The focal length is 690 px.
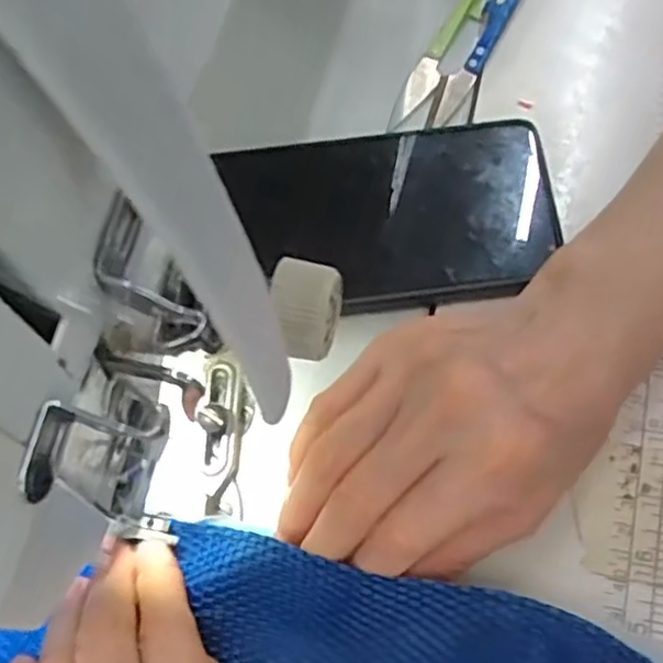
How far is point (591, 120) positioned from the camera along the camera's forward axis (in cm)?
32.7

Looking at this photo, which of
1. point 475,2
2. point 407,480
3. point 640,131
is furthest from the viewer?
point 475,2

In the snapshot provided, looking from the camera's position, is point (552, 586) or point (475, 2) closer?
point (552, 586)

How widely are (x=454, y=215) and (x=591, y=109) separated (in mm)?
85

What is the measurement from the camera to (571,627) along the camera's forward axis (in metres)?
0.202

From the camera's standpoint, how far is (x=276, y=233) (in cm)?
29.8

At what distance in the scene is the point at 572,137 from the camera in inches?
12.71

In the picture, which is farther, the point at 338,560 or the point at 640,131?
the point at 640,131

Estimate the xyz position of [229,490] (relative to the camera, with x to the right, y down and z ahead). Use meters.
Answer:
(-0.039, 0.063, 0.260)

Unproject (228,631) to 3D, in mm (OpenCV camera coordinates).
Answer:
(-37, 107, 230)

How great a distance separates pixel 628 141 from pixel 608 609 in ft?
0.666

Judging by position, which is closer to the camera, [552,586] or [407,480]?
[407,480]

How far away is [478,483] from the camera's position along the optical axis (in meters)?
0.195

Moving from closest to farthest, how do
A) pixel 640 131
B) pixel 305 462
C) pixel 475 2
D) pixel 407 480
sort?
pixel 407 480
pixel 305 462
pixel 640 131
pixel 475 2

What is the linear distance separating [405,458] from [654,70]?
23.2 cm

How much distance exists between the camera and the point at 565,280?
248 millimetres

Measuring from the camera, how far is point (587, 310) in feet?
0.790

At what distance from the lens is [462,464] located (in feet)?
0.647

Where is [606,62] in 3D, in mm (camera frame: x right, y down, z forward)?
(124, -114, 341)

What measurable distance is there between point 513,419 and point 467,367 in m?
0.022

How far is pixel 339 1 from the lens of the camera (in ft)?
1.206

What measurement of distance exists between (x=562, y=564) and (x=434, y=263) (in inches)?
5.08

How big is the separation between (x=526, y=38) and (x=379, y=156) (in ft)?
0.309
